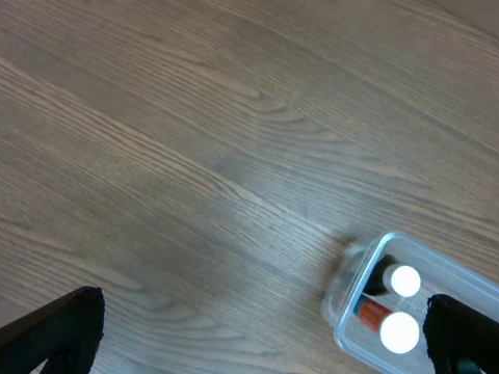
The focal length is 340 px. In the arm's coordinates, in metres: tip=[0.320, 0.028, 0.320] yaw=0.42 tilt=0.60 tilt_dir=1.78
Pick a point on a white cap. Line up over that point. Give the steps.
White cap: pixel (399, 327)
Going straight down, the gripper lands at: (224, 248)
Offset right in the picture ≈ 0.149 m
Offset up in the picture ≈ -0.061 m
Picture right, in the arm's axes = (cos(yaw), sin(yaw)) = (cos(0.42), sin(0.42)) = (0.913, 0.408)
Picture up, in the arm's axes = (-sin(yaw), cos(yaw)) = (-0.408, 0.913)
Move = offset right × picture right + offset up × picture up = 0.149 × (0.913, 0.408) + (-0.061) × (-0.408, 0.913) = (0.161, 0.005) m
Target = tip + move = (0.320, 0.028) + (0.161, 0.005) = (0.481, 0.033) m
Length of the move = √(0.161² + 0.005²) = 0.161 m
Lined up before the move (within 0.02 m)? 0.161 ≥ 0.02, so no
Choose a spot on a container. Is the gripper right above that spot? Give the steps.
Container: pixel (447, 278)
Going straight down, the gripper lands at: (224, 248)
Offset right in the picture ≈ 0.294 m
Offset up in the picture ≈ -0.039 m
Picture right, in the arm's axes = (cos(yaw), sin(yaw)) = (cos(0.42), sin(0.42)) = (0.913, 0.408)
Picture up, in the arm's axes = (-sin(yaw), cos(yaw)) = (-0.408, 0.913)
Move = offset right × picture right + offset up × picture up = 0.294 × (0.913, 0.408) + (-0.039) × (-0.408, 0.913) = (0.284, 0.084) m
Target = tip + move = (0.320, 0.028) + (0.284, 0.084) = (0.604, 0.112) m
Length of the move = √(0.284² + 0.084²) = 0.296 m
Lined up (within 0.02 m)? 0.296 ≥ 0.02, so no
